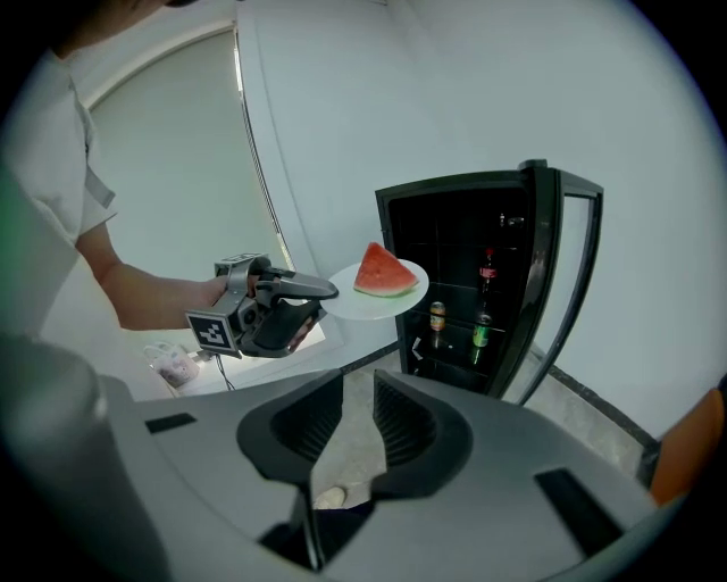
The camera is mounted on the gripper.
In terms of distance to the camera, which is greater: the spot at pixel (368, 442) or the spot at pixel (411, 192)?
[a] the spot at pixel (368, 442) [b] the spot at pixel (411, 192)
a
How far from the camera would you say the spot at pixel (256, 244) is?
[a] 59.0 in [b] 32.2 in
b
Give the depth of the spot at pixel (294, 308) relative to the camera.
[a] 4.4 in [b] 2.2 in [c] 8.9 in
c
